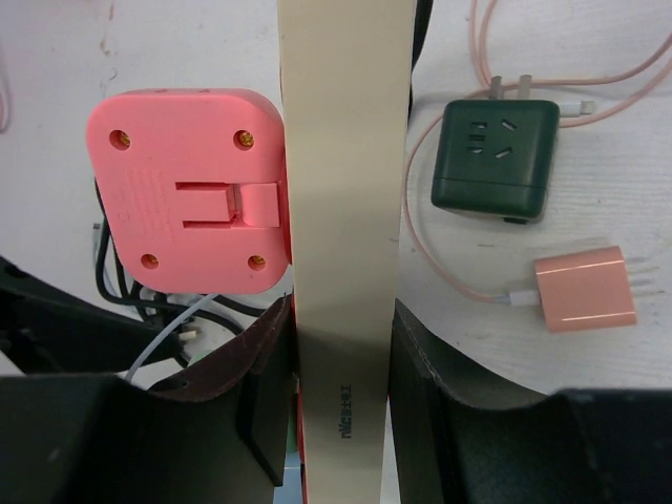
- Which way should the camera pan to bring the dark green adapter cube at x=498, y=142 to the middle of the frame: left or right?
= right
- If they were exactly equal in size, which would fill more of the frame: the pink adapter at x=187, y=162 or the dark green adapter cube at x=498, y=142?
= the pink adapter
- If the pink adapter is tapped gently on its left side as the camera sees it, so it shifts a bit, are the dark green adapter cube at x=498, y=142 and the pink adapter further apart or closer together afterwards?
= closer together
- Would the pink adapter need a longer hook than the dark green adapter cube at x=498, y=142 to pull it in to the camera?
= no
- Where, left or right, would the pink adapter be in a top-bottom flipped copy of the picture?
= left
